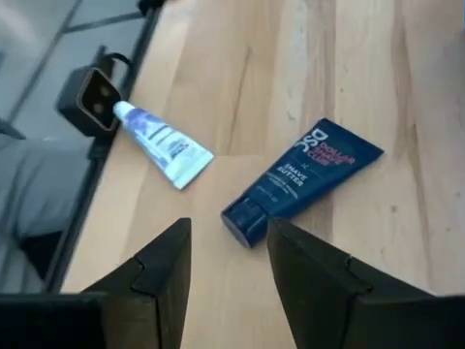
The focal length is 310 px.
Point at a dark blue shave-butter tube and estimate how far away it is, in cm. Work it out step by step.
Position in the image: (328, 155)
Edges: (282, 157), (313, 201)
Span in the image = √((313 - 282)² + (201 - 157)²) = 54 px
Real span ≈ 3.3 cm
Depth = focal length · real span / span in the image = 310 · 3.3 / 54 = 18.9 cm
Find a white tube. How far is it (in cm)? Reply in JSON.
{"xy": [178, 154], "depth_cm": 23.8}
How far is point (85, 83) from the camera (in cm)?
25.4
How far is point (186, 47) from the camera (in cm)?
30.8
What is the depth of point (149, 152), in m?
0.25
